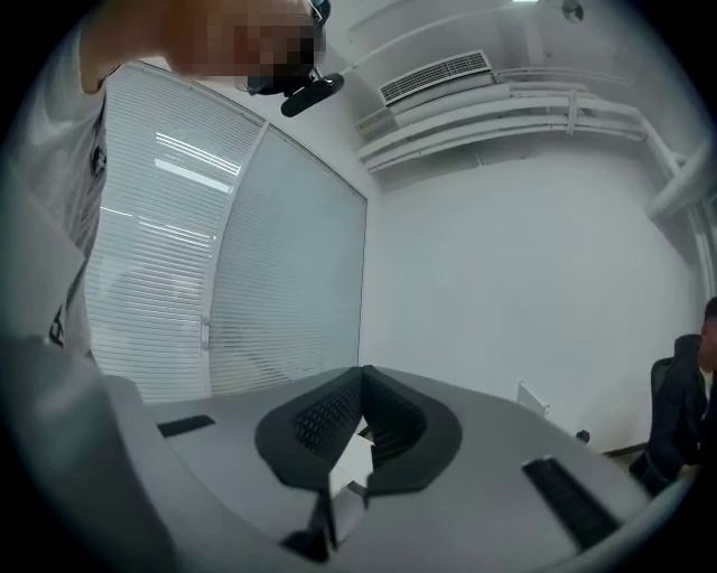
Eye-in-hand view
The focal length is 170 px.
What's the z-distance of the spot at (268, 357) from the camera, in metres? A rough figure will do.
0.79 m
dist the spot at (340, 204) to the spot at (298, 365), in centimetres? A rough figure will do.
121 cm
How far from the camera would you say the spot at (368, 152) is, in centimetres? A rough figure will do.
138 cm
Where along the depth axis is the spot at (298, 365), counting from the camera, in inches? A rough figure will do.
37 in
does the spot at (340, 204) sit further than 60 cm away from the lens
Yep
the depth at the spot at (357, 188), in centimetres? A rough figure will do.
144 cm
